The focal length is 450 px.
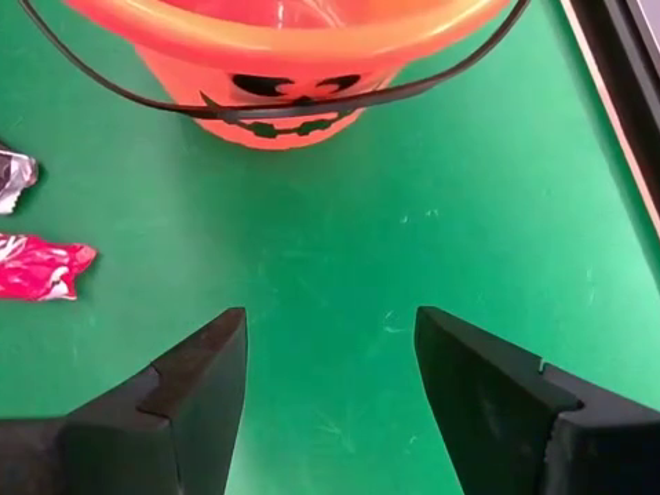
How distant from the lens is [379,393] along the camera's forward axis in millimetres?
219

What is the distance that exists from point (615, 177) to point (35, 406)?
0.323m

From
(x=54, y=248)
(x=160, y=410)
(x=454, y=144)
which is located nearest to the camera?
(x=160, y=410)

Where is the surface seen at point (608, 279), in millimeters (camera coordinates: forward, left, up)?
(249, -149, -17)

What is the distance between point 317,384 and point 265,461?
0.042 metres

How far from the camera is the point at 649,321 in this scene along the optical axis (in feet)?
0.814

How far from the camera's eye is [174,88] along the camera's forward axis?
168 mm

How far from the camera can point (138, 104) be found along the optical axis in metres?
0.226

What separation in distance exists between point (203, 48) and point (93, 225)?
14.8 cm

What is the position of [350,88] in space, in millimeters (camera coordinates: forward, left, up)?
(146, -6, 51)

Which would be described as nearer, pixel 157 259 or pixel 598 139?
pixel 157 259

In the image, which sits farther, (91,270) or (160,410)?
(91,270)

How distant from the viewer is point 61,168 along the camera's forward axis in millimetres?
214

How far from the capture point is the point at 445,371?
3.60 inches

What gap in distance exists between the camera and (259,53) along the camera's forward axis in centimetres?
9.9

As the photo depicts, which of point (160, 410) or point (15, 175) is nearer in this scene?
point (160, 410)

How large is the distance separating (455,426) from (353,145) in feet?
0.580

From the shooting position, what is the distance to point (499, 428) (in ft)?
0.242

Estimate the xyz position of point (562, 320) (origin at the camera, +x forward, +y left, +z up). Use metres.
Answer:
(0.240, -0.121, -0.038)

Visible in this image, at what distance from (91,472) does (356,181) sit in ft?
0.687

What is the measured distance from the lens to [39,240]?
0.190 meters

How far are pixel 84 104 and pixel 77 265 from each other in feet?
0.288

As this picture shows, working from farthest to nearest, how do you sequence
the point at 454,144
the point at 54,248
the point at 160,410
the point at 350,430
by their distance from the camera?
the point at 454,144, the point at 350,430, the point at 54,248, the point at 160,410
